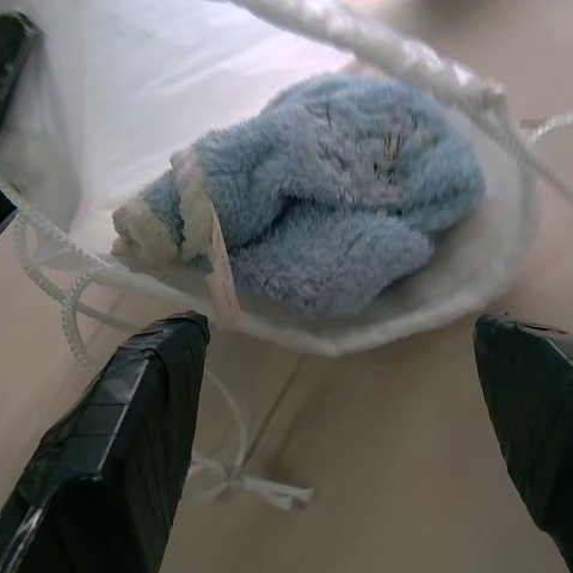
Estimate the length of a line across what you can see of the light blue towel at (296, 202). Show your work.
Real size: about 6.6 cm
Opposite edges: (242, 121), (366, 306)
Size in the image = sqrt((366 - 242)^2 + (306 - 121)^2) = 223 px
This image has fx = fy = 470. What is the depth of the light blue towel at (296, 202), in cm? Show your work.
Depth = focal length * real size / size in the image = 470 * 6.6 / 223 = 13.9 cm
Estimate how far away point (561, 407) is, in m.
0.068
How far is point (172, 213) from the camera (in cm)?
13.7
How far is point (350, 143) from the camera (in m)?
0.139
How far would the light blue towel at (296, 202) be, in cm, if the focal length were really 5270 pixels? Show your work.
Depth = focal length * real size / size in the image = 5270 * 6.6 / 223 = 156.0 cm
